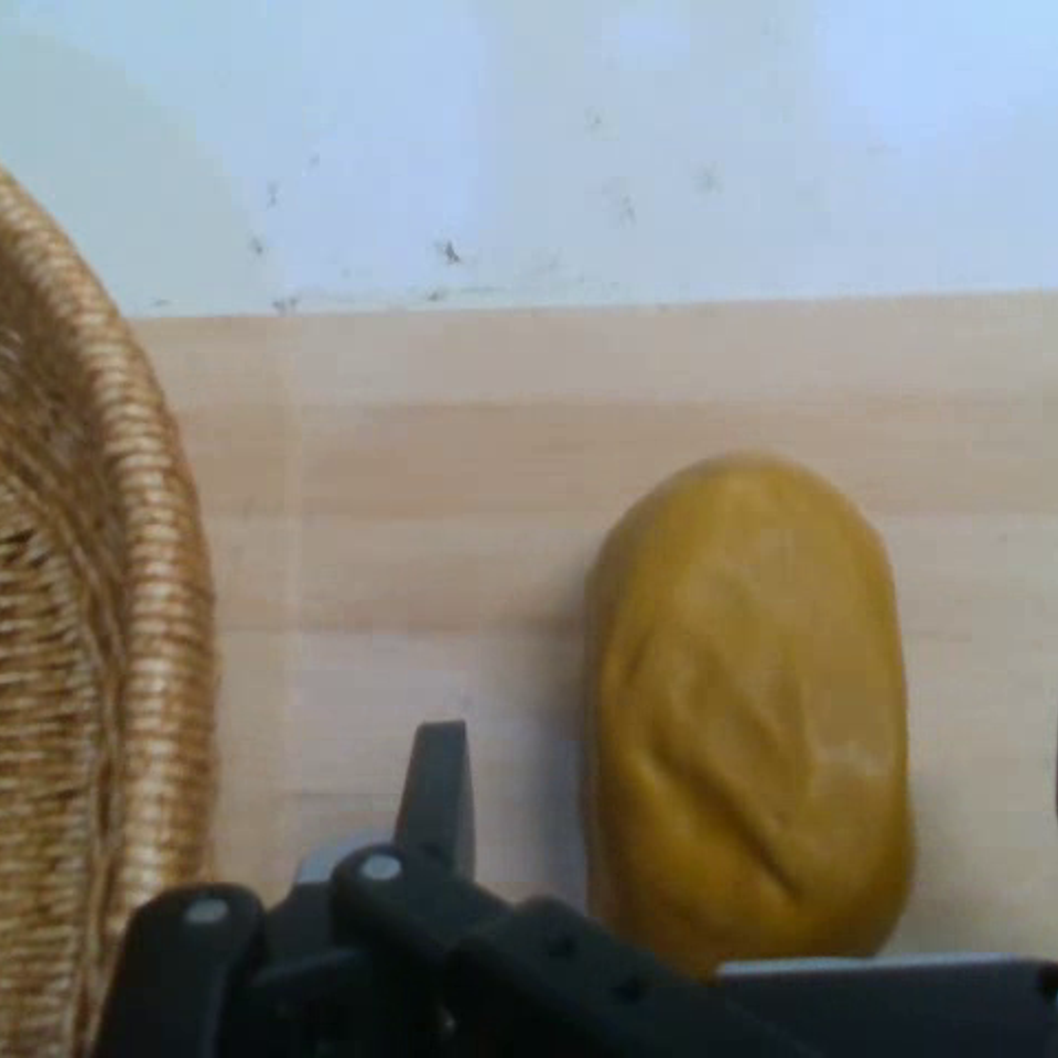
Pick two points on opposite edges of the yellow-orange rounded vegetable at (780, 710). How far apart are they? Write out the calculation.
Real size ~ 4.8 cm
Opposite edges: (588, 722), (905, 703)
Size in the image = sqrt((905 - 588)**2 + (722 - 703)**2) = 318 px
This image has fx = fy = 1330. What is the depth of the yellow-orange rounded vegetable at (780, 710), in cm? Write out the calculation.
Distance = focal length * real size / size in the image = 1330 * 4.8 / 318 = 20.1 cm
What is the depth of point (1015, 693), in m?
0.255
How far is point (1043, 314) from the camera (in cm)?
27.9
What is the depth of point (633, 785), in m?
0.198
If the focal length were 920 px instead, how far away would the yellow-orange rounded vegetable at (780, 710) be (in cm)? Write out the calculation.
Distance = focal length * real size / size in the image = 920 * 4.8 / 318 = 13.9 cm
